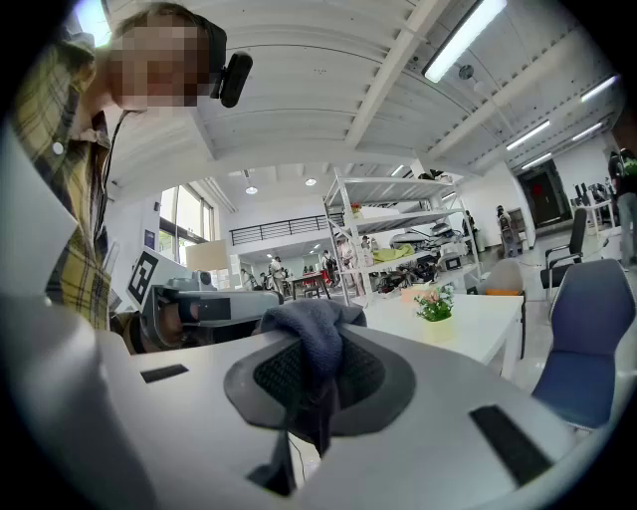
viewer distance to the point at (x=257, y=211): 7.00 metres
more distant: the point at (x=286, y=200) or the point at (x=377, y=156): The point at (x=286, y=200)
the point at (x=335, y=225) depth estimate: 1.66 metres
